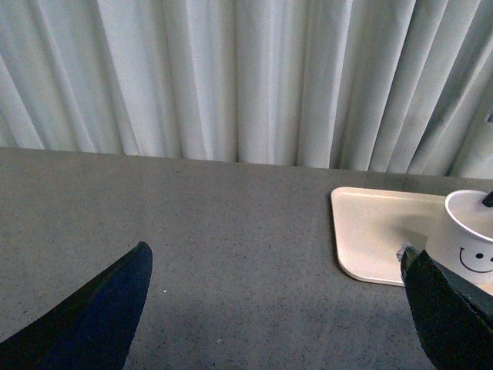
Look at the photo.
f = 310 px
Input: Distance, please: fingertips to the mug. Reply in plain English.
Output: roughly 0.371 m
